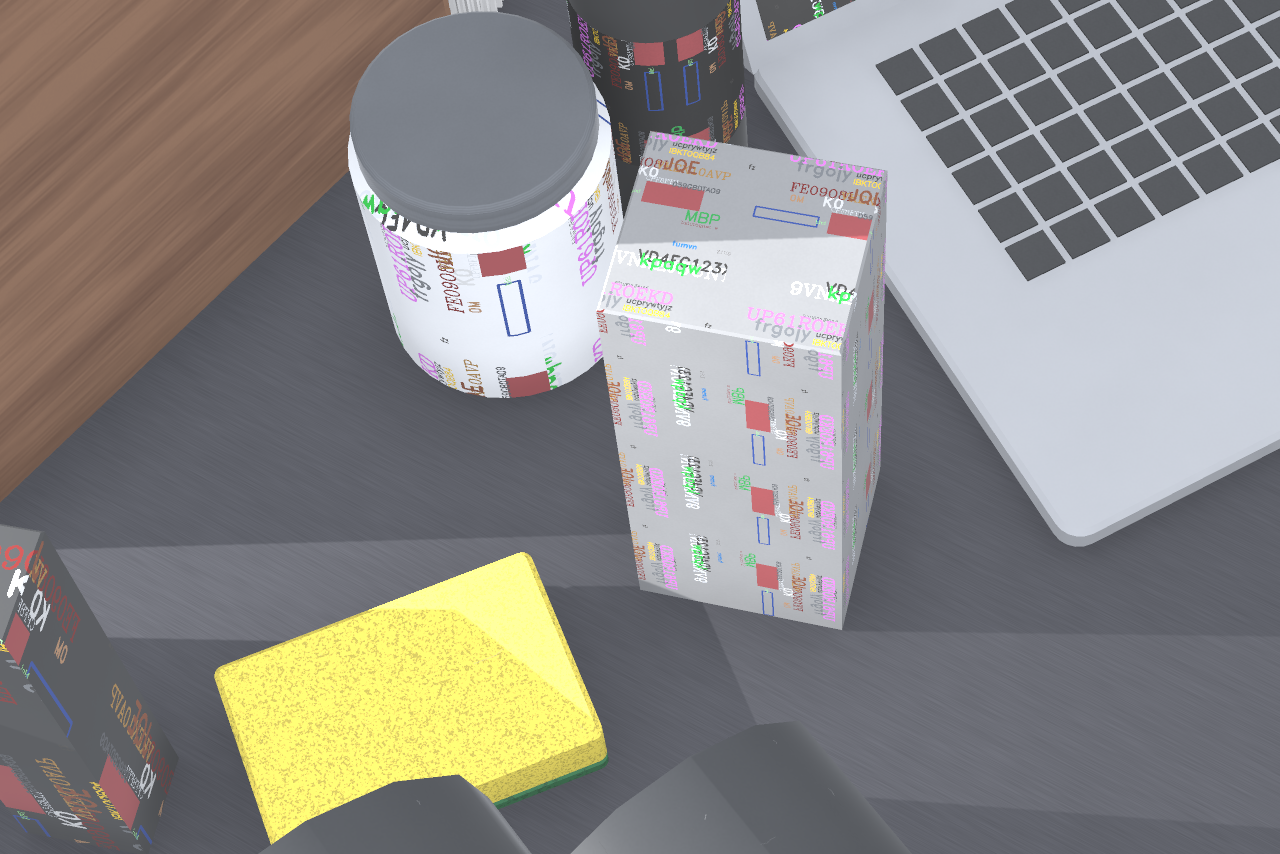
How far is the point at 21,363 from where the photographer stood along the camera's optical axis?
91.8cm

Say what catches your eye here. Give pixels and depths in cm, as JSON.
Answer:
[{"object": "box", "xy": [748, 373], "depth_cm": 76.9}]

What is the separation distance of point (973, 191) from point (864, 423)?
0.532 feet

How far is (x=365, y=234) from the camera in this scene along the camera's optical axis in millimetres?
1003

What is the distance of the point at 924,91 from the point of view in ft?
3.284

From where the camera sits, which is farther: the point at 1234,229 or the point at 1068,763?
the point at 1234,229

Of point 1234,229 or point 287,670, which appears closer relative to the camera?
point 287,670

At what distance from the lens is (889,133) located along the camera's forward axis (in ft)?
3.262

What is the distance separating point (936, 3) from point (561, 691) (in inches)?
12.71

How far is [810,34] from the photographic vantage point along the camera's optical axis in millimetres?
1014

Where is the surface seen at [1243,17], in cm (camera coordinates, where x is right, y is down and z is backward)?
(23.0, -15.6, -100.9)

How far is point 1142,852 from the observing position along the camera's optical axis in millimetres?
865

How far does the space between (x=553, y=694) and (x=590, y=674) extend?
0.036 m

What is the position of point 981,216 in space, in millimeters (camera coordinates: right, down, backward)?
(126, -77, -974)

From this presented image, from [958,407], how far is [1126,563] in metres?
0.084

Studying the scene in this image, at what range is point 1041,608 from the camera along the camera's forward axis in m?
0.910

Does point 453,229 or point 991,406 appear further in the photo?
point 991,406

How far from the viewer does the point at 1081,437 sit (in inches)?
36.49
